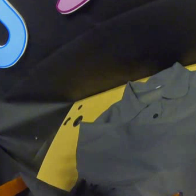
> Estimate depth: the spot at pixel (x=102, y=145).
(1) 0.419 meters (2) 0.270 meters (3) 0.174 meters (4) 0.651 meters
1
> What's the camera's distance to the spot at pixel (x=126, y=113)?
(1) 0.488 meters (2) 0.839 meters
1
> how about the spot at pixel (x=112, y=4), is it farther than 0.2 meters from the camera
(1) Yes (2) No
1
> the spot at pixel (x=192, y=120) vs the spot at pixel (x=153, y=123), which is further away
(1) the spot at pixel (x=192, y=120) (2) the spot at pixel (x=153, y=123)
2
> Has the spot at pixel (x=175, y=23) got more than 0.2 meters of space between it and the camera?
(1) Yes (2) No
1
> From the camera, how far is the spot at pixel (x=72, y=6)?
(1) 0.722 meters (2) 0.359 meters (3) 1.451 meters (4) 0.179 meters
2
